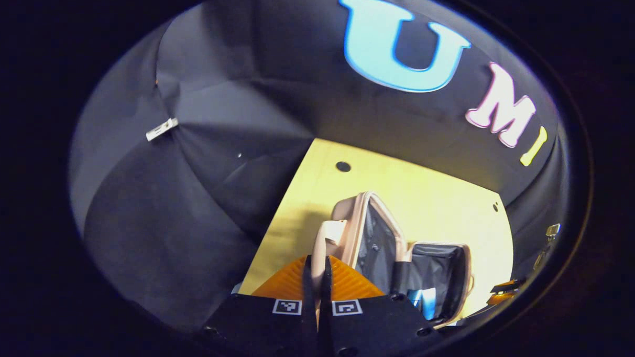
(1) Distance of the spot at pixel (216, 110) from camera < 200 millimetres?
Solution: No.
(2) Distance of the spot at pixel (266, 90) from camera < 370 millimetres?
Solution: No.
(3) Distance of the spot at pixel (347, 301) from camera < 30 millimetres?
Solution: No.
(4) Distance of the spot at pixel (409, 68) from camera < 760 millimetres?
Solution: Yes.
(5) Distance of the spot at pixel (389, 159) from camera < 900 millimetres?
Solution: Yes.
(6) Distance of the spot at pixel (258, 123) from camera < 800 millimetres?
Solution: Yes.
